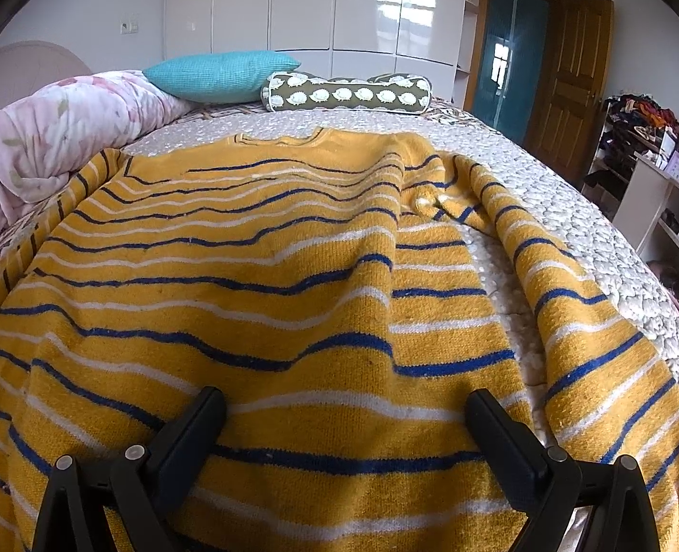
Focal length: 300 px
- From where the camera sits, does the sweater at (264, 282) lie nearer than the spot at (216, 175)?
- yes
